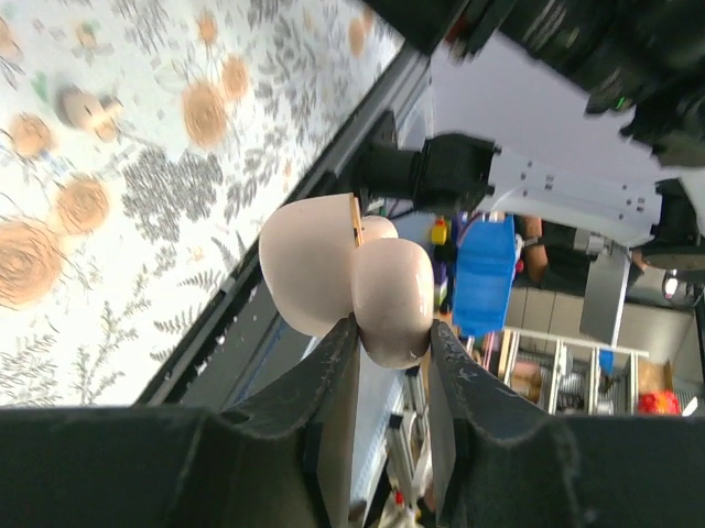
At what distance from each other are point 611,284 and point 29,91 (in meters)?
1.123

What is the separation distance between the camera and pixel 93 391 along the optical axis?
274 millimetres

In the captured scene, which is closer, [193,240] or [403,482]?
[193,240]

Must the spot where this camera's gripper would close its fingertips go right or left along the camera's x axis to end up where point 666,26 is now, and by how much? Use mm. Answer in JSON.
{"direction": "right", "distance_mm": 154}

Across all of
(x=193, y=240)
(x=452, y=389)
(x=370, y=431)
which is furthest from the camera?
(x=370, y=431)

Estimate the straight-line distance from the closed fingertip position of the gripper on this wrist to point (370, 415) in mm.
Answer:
635

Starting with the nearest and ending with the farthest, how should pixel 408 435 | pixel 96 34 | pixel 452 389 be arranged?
pixel 452 389 < pixel 96 34 < pixel 408 435

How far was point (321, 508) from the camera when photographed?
0.246 ft

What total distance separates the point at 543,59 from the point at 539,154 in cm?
58.4

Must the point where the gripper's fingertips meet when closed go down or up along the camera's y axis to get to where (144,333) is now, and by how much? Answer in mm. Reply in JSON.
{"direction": "down", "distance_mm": 23}

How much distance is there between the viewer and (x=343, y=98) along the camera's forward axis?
0.509 meters

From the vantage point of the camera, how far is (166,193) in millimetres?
304

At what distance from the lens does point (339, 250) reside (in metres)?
0.134

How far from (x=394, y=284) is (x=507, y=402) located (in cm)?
4.7

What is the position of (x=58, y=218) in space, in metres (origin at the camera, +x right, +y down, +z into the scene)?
(-0.142, -0.022, 0.244)

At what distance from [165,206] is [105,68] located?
0.269 feet

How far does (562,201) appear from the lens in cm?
48.2

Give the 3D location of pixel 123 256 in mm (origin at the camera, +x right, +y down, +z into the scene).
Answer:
(-129, -4, 281)

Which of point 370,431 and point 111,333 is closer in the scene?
point 111,333

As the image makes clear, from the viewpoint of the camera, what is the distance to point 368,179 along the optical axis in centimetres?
55.7

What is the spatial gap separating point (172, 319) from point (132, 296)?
3.8 centimetres

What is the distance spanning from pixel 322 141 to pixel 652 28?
0.305 m

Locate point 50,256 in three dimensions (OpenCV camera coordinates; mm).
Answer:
(-145, -3, 242)

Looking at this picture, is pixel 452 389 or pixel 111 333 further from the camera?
pixel 111 333

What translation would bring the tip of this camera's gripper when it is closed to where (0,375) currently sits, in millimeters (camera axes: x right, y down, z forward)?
(-171, 30, 80)

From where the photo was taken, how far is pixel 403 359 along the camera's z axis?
13.3cm

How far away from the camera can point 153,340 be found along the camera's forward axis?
1.019 feet
